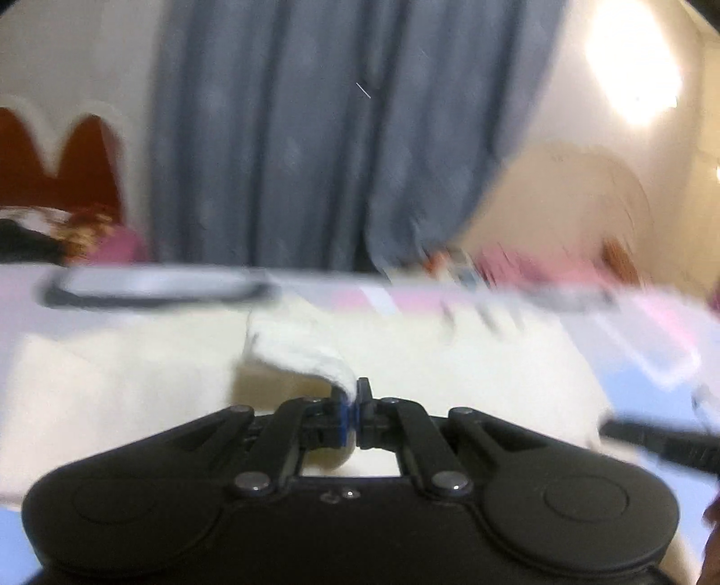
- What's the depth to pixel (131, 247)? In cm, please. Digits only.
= 97.0
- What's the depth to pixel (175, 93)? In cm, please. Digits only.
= 79.5
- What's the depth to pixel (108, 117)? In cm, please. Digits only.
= 79.3
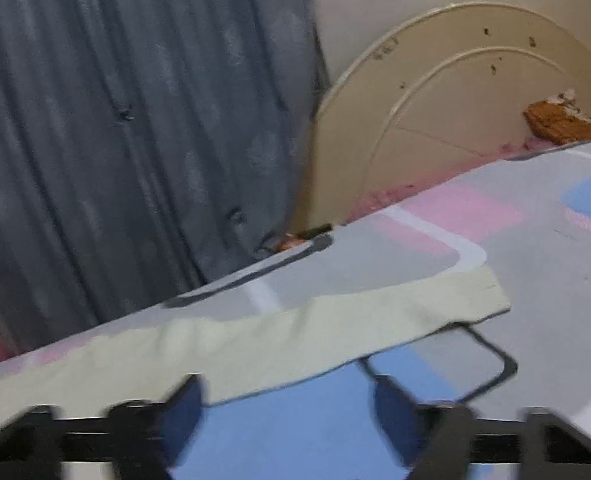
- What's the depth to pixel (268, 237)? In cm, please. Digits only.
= 136.3
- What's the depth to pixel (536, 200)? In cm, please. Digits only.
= 52.0
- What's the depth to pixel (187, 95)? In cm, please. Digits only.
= 124.3
